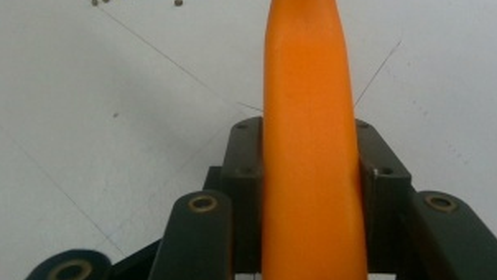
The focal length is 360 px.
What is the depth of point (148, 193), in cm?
17.6
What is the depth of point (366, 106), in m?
0.210
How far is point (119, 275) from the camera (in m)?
0.062
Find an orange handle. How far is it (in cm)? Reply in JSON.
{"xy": [313, 261], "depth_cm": 7.3}
